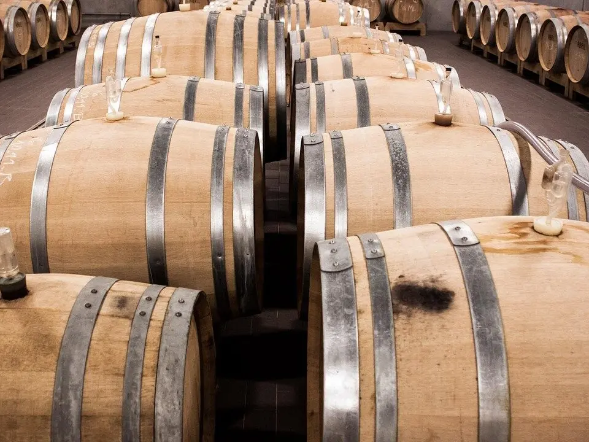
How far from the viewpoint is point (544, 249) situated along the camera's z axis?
1821 millimetres

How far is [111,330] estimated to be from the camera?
1833 mm

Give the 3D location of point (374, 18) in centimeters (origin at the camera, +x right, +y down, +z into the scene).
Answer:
(182, -462, 1456)

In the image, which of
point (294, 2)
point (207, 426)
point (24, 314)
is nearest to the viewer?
point (24, 314)

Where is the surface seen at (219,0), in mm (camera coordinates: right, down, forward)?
(-915, -2675, 7697)

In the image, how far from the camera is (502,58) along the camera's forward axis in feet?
35.5

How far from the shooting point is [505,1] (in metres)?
11.7

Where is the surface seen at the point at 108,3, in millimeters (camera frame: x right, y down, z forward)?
(-4776, -5579, 16124)

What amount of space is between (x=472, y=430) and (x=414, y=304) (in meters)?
0.34

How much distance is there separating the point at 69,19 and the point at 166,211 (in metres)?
11.6

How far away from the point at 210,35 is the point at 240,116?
1196mm

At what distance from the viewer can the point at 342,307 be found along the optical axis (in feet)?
5.65

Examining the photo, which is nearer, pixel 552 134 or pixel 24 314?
pixel 24 314

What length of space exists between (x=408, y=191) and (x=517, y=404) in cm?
107

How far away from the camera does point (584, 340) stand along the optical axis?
160cm

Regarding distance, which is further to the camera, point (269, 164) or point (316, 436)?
point (269, 164)

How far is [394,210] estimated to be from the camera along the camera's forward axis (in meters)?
2.46

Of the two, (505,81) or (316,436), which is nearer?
(316,436)

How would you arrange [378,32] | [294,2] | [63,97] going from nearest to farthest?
[63,97] → [378,32] → [294,2]

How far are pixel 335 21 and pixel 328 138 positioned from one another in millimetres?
5263

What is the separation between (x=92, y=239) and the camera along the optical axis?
95.8 inches

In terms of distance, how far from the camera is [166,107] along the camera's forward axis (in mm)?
3429

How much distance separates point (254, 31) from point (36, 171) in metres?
2.42
